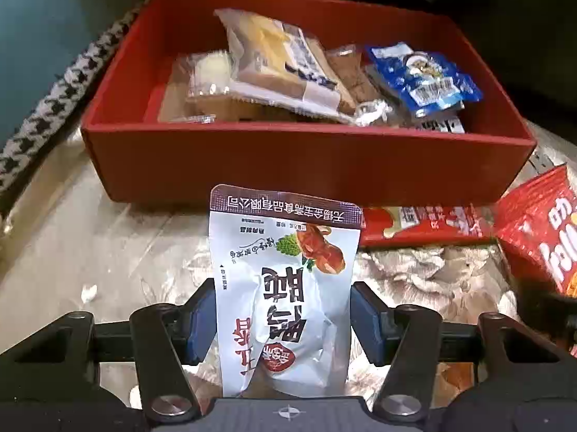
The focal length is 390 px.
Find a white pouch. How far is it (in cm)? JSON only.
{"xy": [282, 296], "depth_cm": 14.4}
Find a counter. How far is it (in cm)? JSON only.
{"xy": [80, 255], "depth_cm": 23.8}
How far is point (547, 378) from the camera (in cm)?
5.8
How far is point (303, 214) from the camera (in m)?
0.156
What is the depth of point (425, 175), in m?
0.232
